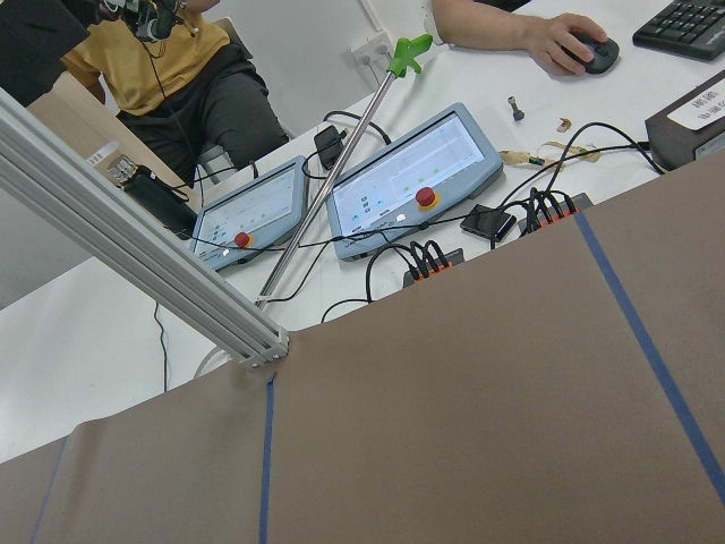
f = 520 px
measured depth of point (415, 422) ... 51 cm
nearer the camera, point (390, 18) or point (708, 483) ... Point (708, 483)
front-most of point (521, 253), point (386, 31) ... Point (521, 253)
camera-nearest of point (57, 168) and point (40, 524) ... Point (57, 168)
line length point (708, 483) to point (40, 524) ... 79 cm
